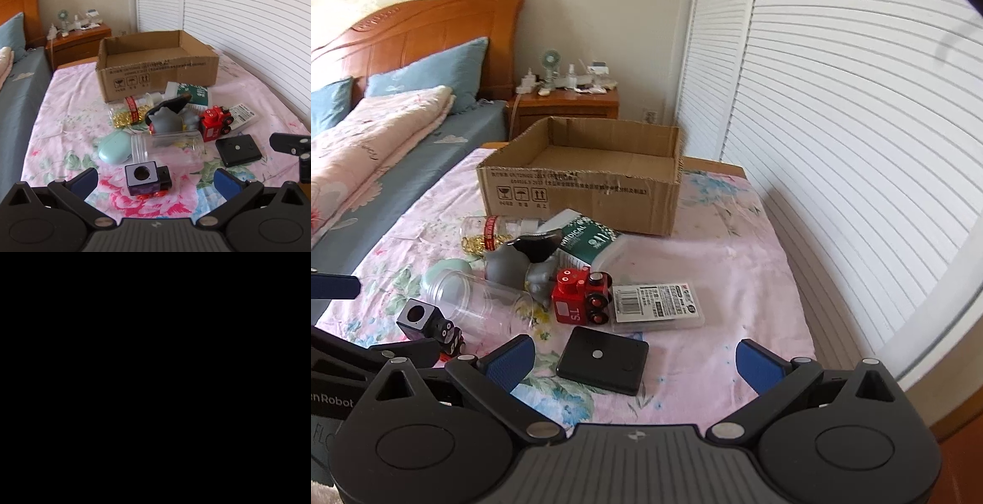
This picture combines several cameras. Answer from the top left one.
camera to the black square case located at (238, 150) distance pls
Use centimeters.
24.9 centimeters
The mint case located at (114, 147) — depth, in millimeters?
244 millimeters
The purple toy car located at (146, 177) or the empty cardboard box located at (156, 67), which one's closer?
the purple toy car
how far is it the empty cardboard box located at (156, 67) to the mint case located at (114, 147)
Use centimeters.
17.0 centimeters
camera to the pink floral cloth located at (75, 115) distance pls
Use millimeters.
330 millimeters
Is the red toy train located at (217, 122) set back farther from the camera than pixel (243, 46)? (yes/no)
no
